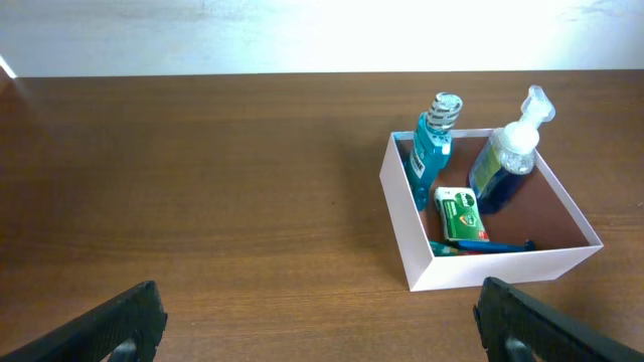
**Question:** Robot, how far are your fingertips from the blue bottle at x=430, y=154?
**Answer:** Around 32.3 cm

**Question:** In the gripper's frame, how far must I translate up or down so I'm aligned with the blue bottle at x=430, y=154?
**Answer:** Down: 6.8 cm

